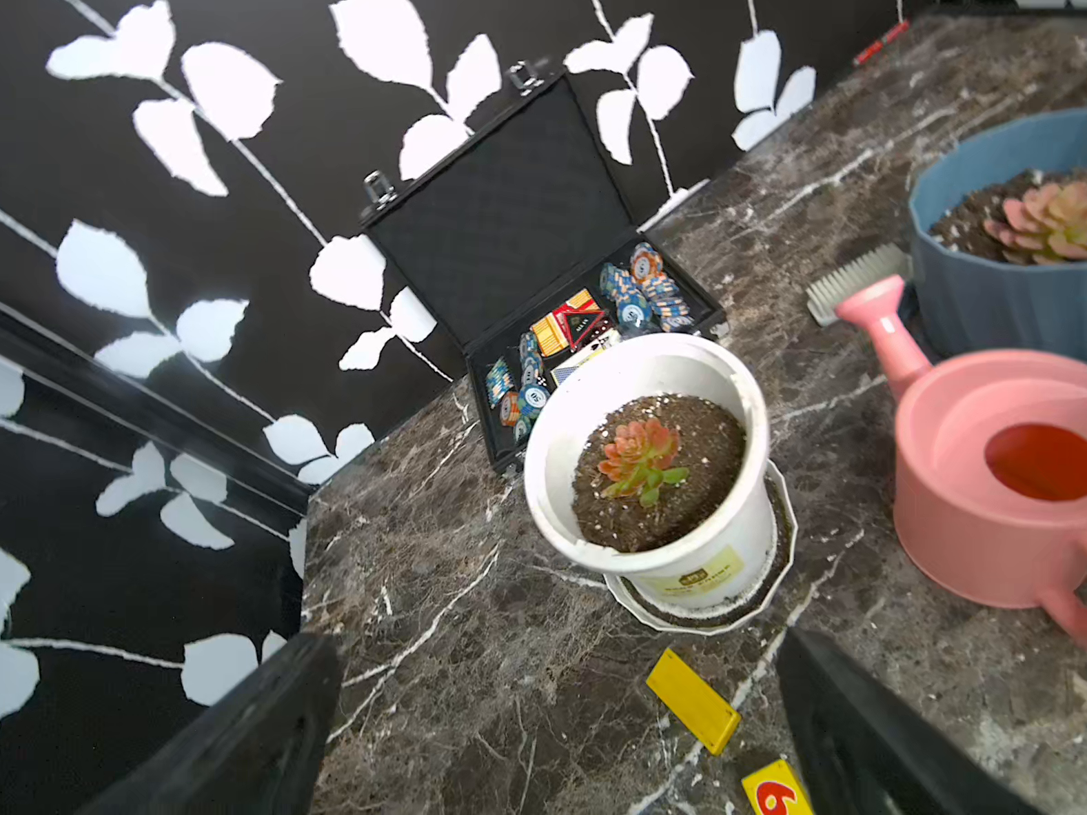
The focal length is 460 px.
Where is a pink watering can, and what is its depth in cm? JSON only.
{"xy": [1029, 443], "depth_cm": 22.3}
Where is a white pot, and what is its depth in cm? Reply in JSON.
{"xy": [712, 566], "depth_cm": 29.6}
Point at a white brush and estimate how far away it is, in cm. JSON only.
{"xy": [886, 261], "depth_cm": 40.7}
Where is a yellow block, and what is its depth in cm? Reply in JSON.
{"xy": [707, 716], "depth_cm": 30.9}
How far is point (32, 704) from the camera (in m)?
0.37
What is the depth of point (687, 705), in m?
0.32
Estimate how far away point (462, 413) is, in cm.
64.0
